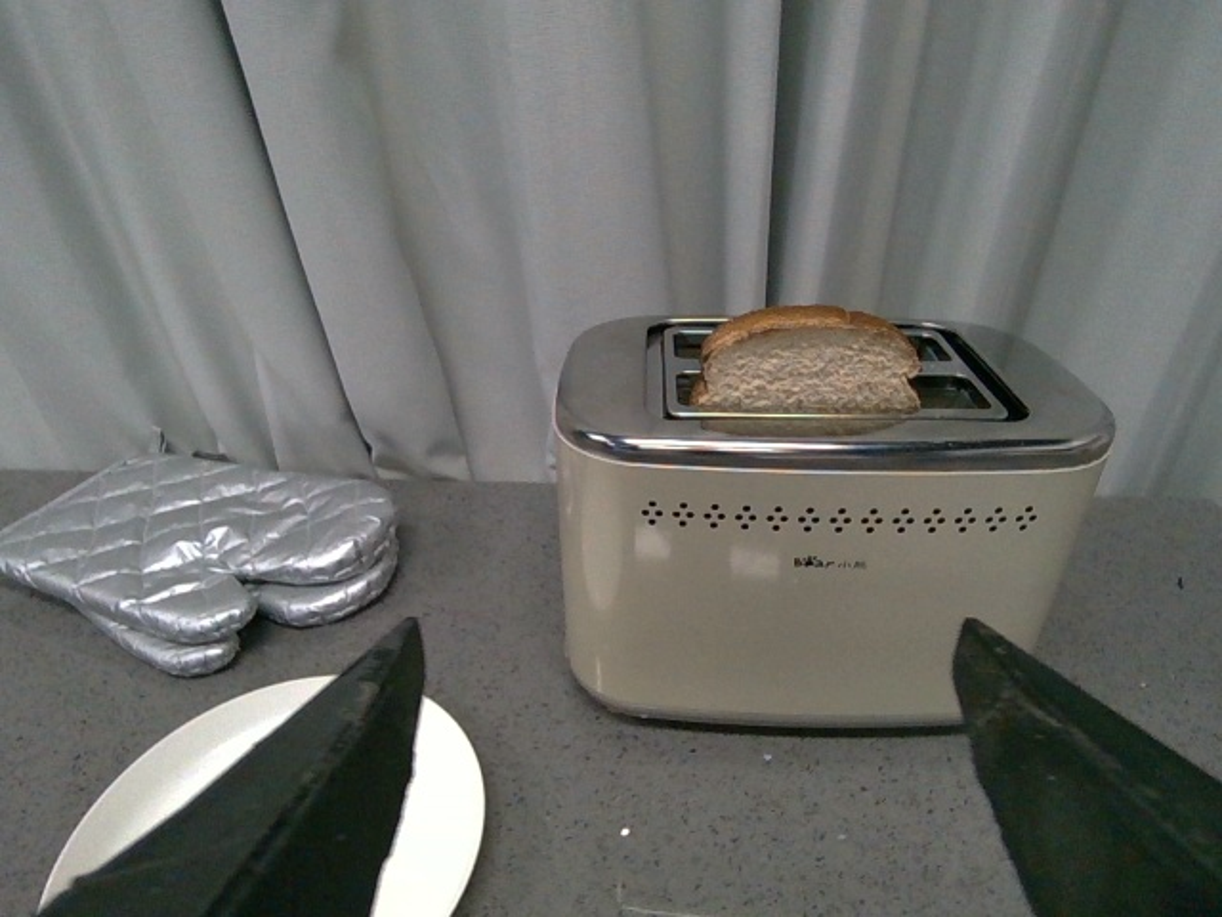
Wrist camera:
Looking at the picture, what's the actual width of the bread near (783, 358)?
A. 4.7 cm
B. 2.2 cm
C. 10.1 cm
A
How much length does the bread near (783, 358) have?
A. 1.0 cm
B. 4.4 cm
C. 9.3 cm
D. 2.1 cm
C
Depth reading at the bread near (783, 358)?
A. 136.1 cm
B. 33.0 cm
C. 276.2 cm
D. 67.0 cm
B
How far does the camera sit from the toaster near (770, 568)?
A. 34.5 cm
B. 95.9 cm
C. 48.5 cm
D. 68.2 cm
A
